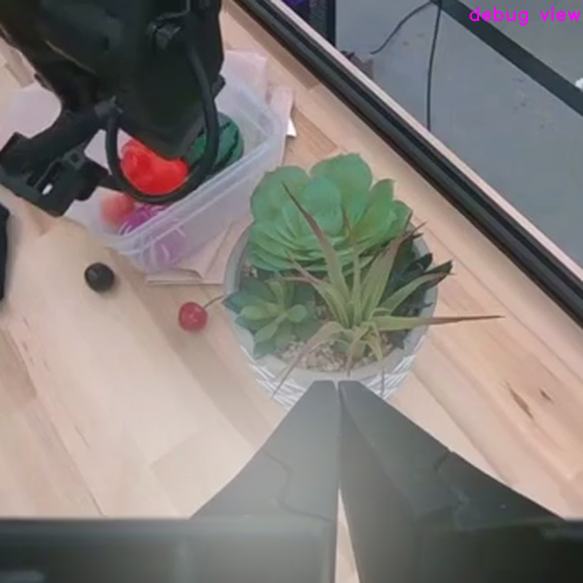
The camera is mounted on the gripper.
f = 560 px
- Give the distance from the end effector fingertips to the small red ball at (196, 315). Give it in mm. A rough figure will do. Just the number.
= 351
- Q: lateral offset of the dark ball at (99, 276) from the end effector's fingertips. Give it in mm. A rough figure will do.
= left: 174
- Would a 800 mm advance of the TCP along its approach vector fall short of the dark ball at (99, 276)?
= no
